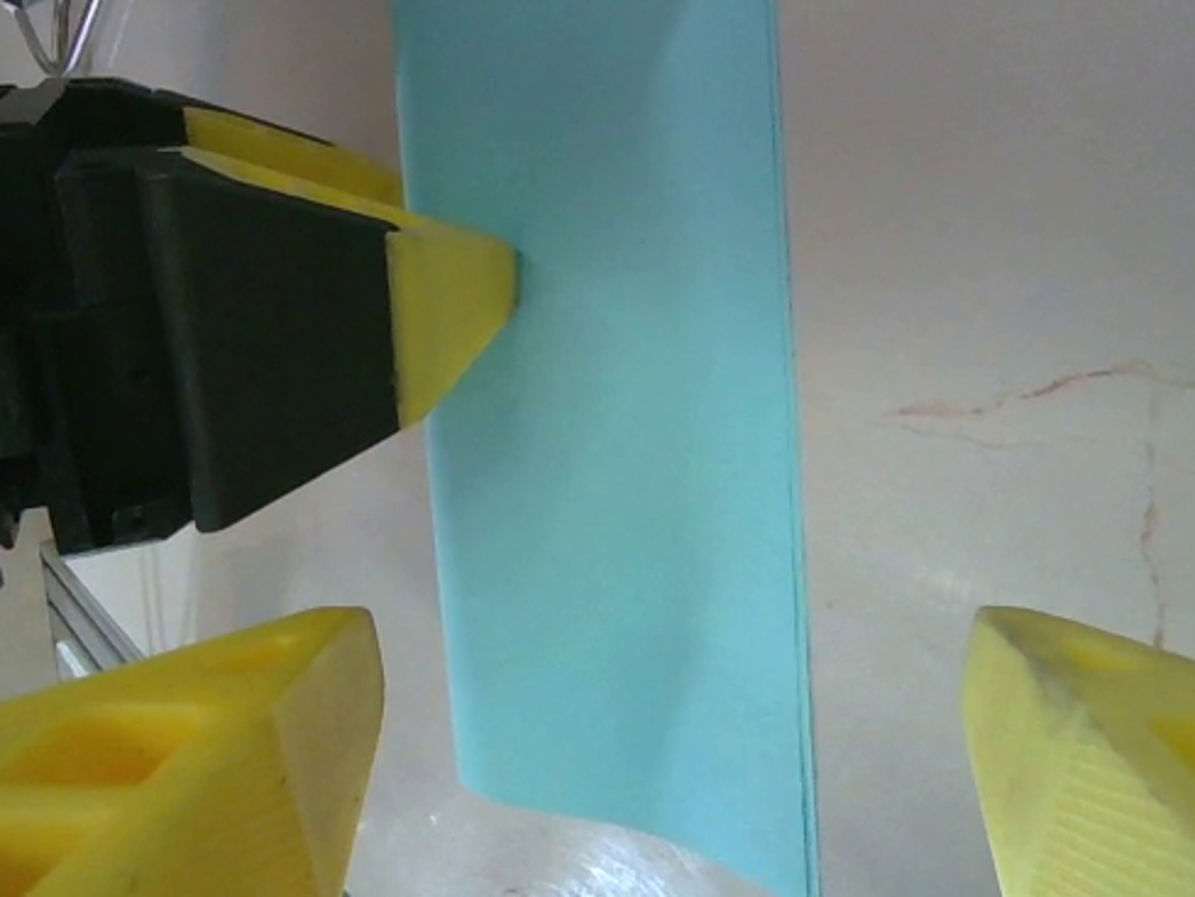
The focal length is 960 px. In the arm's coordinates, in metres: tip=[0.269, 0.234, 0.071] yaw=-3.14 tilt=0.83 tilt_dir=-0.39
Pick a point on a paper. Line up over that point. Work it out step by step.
Paper: at (617, 338)
Where the gripper would land: (976, 500)
Error right in the picture ~ -0.076 m
Error up in the picture ~ 0.012 m
Picture right, in the arm's axes = (cos(yaw), sin(yaw)) = (cos(-3.14), sin(-3.14)) = (-1.000, -0.002)
Picture up, in the arm's axes = (-sin(yaw), cos(yaw)) = (0.002, -1.000)
Move = error right * picture right + error up * picture up = -0.076 * (-1.000, -0.002) + 0.012 * (0.002, -1.000) = (0.076, -0.012) m
Goal = tip + move = (0.269, 0.234) + (0.076, -0.012) = (0.345, 0.222) m
Distance to move = sqrt(0.076**2 + (-0.012)**2) = 0.077 m
Lined up to begin with (within 0.02 m)? 0.077 >= 0.02, so no
